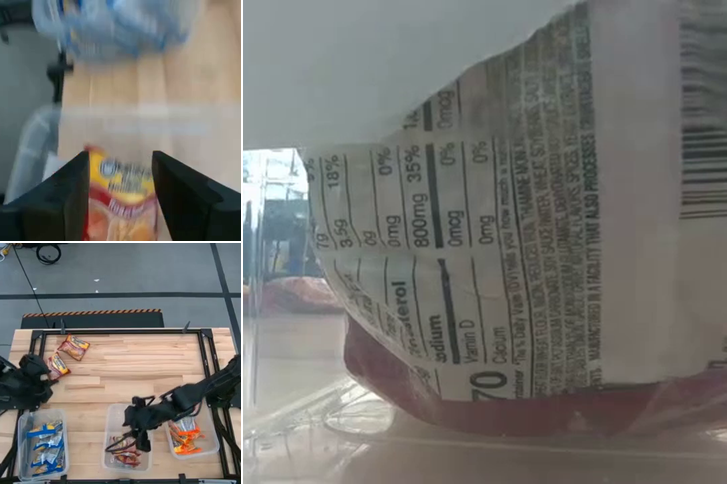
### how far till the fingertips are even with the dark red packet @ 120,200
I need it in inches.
about 3.3 inches

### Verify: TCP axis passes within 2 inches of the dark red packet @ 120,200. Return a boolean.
false

